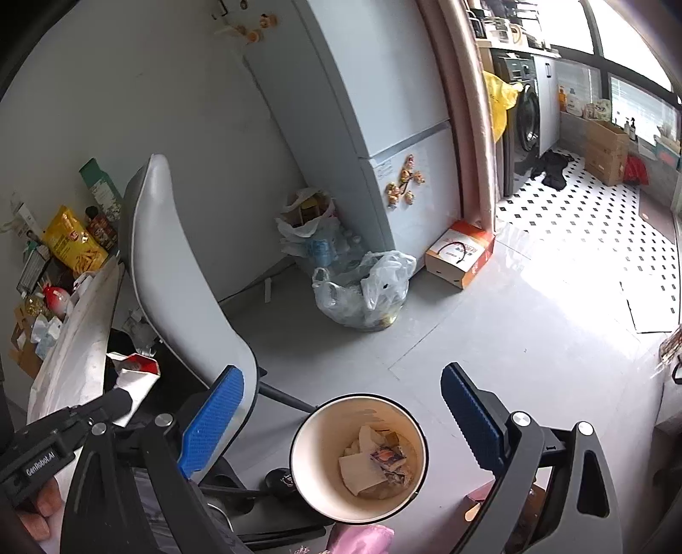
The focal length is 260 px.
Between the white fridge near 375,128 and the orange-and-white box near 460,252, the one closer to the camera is the white fridge.
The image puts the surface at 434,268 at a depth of 1.041m.
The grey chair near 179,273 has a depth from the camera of 0.357m.
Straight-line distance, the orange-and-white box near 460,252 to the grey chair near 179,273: 0.962m.
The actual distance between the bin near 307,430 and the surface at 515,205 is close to 1.481m.
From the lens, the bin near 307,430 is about 0.439m away.
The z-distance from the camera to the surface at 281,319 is 1.186m.
